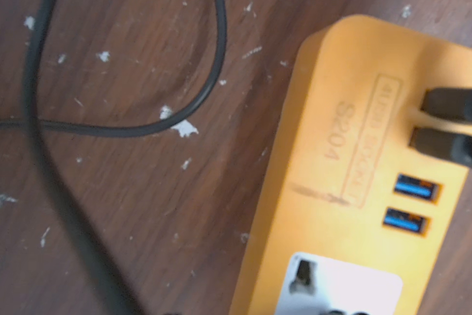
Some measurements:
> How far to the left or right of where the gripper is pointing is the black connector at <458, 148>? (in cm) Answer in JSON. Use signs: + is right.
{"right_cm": 5}
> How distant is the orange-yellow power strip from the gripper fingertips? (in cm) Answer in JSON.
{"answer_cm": 4}
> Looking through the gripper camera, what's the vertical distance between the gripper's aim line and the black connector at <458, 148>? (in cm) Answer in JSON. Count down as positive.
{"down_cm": -5}
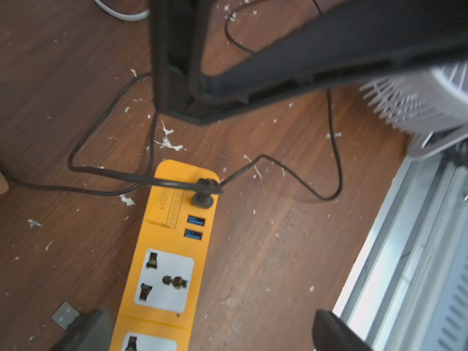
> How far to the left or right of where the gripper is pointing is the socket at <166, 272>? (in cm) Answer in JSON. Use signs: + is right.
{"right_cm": -3}
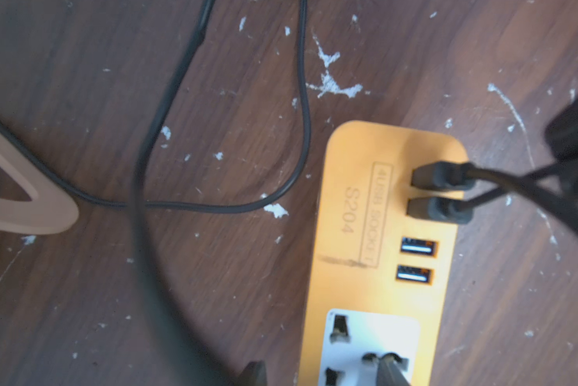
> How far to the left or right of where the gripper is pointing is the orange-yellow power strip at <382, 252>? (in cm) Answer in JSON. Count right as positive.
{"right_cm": 2}
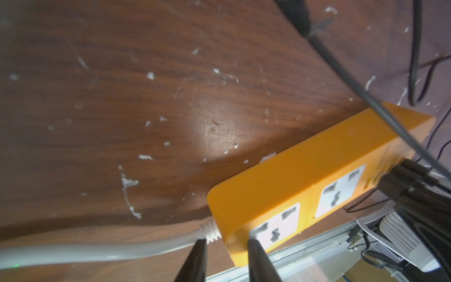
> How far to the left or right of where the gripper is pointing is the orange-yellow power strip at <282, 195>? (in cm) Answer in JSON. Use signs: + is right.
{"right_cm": 3}
